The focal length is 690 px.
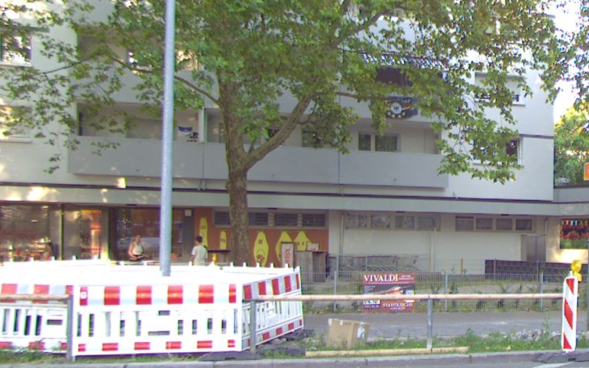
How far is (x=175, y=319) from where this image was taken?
14.0 m

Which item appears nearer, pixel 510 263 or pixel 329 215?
pixel 510 263

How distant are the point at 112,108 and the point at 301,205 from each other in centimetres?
868

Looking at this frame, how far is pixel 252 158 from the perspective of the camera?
2348 centimetres

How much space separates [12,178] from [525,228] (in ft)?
69.6

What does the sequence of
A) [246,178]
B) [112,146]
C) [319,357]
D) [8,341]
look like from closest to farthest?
[319,357], [8,341], [246,178], [112,146]

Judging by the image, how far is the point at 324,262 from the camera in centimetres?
2485

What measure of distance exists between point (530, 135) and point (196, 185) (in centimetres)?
1498

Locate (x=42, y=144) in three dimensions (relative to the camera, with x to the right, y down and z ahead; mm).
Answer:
(-9301, -1335, 28823)

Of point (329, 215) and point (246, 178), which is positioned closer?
point (246, 178)

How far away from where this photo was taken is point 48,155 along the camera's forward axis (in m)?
28.8

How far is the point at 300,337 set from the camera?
36.3 feet

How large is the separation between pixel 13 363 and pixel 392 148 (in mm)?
24420

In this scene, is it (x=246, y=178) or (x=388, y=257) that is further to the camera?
(x=388, y=257)

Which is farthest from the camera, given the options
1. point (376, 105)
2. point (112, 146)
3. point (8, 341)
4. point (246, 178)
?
point (112, 146)

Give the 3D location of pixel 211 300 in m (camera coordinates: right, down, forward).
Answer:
(-1.09, 1.52, 9.58)

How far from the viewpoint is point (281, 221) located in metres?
29.8

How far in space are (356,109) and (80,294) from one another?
70.1 feet

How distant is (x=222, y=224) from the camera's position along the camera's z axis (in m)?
29.5

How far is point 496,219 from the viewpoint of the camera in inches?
1208

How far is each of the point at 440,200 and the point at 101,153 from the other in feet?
43.6

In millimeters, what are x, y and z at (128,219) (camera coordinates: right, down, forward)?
(-7684, 1662, 34946)

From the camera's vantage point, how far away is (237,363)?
9.07m
